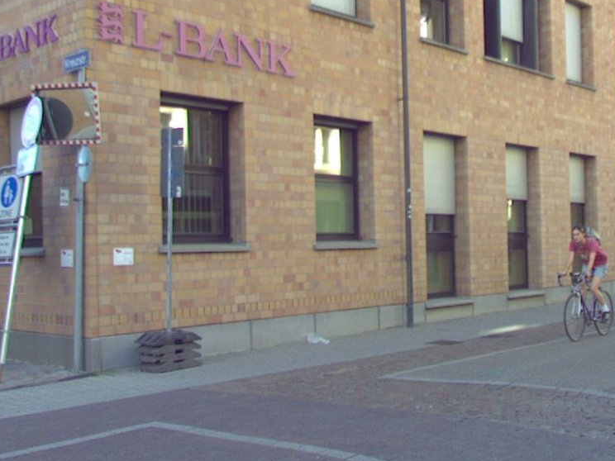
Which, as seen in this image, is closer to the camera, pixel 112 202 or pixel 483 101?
pixel 112 202

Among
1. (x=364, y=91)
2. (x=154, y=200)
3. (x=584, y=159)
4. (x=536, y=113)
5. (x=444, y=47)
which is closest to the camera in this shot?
(x=154, y=200)

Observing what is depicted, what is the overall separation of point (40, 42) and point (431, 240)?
8.34 m

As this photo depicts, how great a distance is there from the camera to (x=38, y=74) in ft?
33.4

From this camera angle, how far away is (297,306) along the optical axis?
12.7 meters

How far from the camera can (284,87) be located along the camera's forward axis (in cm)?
1268

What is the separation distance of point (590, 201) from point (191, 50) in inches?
513

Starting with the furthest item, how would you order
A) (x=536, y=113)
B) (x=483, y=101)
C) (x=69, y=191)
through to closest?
(x=536, y=113) > (x=483, y=101) > (x=69, y=191)

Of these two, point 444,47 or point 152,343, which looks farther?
point 444,47

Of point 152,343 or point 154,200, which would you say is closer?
point 152,343

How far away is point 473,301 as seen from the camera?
1631 centimetres

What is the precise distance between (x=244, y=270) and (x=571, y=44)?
41.5 feet

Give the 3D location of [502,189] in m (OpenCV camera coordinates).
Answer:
(4.10, -0.83, 17.25)

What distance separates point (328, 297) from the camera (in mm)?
13255

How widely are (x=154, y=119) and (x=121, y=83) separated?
2.10ft

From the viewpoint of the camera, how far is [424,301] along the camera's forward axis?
596 inches

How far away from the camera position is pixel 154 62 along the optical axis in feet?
35.8

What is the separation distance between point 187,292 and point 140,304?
0.77 meters

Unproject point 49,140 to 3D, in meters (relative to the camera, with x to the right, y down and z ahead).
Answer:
(-3.15, -1.08, 10.13)

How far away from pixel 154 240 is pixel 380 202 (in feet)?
15.9

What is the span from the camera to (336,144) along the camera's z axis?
568 inches

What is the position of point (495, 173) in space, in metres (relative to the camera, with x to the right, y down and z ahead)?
(3.94, -1.15, 17.16)

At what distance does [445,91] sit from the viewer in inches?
626
